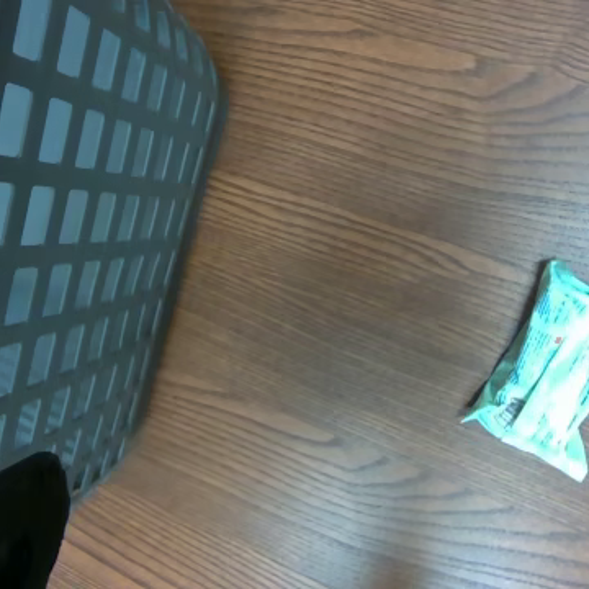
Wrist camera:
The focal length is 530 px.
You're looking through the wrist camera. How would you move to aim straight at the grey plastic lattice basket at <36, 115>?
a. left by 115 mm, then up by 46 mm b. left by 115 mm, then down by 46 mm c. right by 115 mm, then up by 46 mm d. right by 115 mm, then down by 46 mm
a
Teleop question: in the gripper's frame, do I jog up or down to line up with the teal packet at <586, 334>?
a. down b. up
a
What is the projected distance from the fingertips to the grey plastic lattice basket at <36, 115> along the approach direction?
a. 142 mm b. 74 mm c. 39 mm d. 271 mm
a
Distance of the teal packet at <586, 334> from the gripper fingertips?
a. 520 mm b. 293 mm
b
